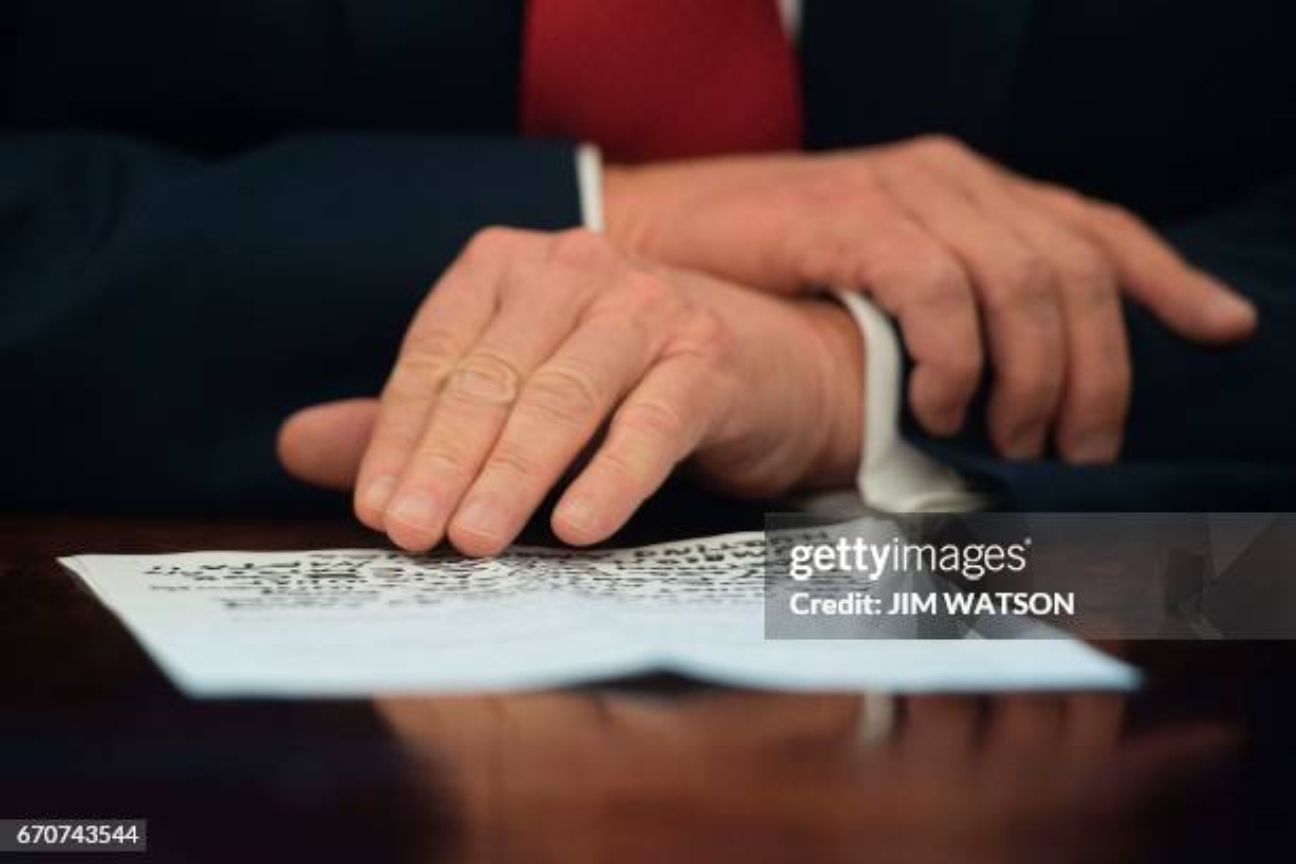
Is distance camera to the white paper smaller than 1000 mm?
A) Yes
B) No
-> A
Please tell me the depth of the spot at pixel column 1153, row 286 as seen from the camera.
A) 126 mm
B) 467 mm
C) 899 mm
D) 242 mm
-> C
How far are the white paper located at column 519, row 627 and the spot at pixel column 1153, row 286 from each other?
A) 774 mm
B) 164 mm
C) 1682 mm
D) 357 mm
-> D
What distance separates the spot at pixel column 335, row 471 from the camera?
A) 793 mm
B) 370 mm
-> A
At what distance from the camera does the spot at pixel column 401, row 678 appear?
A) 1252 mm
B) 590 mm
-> B
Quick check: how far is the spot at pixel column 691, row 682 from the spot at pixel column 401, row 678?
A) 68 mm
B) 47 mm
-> A
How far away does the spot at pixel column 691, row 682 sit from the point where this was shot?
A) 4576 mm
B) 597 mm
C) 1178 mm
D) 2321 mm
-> B
